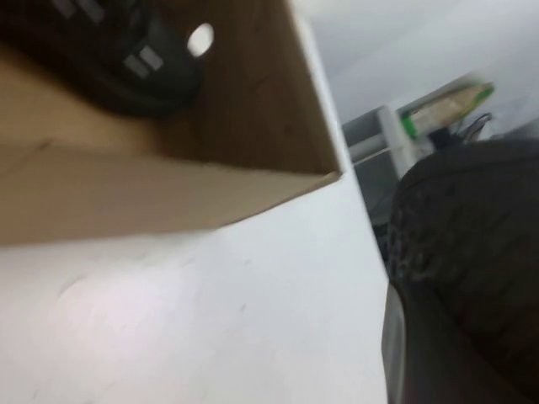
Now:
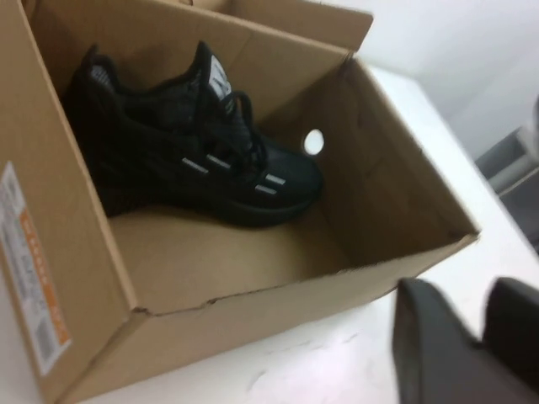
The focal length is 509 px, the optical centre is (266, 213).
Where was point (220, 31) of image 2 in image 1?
out of view
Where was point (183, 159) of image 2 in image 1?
out of view
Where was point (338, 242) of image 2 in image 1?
[200, 160]
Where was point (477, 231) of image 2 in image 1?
[341, 172]
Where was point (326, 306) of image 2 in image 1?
[177, 215]
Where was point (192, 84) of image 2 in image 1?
out of view
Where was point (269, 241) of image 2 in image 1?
[123, 135]
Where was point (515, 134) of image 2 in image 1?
[377, 111]
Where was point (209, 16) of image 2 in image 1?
out of view
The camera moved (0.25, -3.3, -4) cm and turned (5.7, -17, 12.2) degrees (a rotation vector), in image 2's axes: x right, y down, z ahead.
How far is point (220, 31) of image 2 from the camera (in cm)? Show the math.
Match in image 1: out of view, so can't triangulate
Depth ≈ 38.3 cm
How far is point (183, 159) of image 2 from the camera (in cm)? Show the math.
Match in image 1: out of view, so can't triangulate
Depth ≈ 35.2 cm
